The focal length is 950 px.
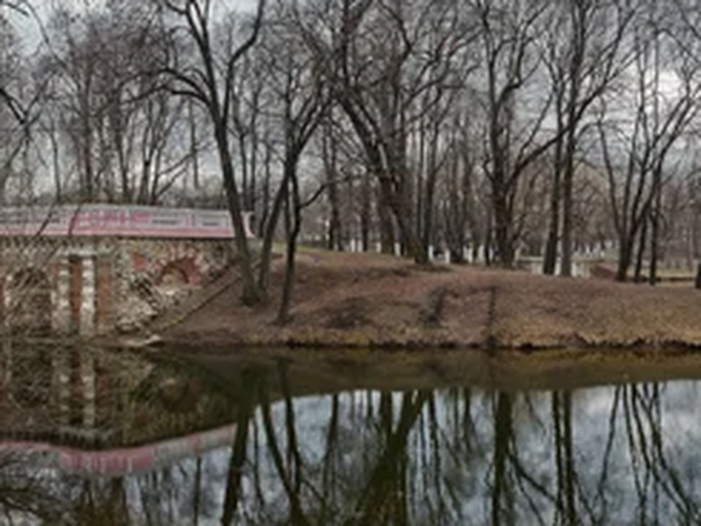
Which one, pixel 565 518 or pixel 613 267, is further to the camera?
pixel 613 267

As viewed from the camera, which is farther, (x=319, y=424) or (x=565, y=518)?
(x=319, y=424)

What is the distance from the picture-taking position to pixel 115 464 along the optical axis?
41.4 ft

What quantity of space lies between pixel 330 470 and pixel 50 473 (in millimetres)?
3823

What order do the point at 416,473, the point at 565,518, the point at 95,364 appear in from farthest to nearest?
the point at 95,364 → the point at 416,473 → the point at 565,518

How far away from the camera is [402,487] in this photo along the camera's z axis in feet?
41.3

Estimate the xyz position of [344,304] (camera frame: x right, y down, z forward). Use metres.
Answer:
(-0.25, 1.21, 28.84)

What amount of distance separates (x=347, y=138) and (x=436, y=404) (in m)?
15.7

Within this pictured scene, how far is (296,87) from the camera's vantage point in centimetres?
2762

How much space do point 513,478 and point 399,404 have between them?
5.70m

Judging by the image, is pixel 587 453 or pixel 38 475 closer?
pixel 38 475

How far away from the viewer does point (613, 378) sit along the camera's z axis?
22.1 meters

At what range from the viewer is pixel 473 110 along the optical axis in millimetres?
40022

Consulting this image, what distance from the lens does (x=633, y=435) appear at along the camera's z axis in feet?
52.9

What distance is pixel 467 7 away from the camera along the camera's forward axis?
31.4 metres

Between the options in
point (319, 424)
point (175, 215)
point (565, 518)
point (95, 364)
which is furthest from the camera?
point (175, 215)

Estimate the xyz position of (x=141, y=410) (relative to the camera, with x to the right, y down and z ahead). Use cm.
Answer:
(-378, 269, 1707)

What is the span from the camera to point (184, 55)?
1187 inches

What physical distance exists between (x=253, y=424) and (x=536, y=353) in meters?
11.9

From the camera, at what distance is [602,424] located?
56.0ft

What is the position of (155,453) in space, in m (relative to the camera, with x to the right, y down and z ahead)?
(-2.79, 2.75, 13.58)

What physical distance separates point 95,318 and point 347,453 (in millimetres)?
15892

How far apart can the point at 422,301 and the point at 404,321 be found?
3.77 ft
